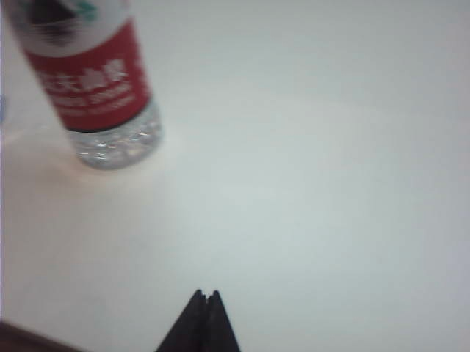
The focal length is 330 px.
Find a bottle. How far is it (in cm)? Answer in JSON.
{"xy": [78, 43], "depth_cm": 16.4}
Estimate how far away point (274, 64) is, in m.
0.317
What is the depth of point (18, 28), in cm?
15.5
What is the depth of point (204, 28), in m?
0.373
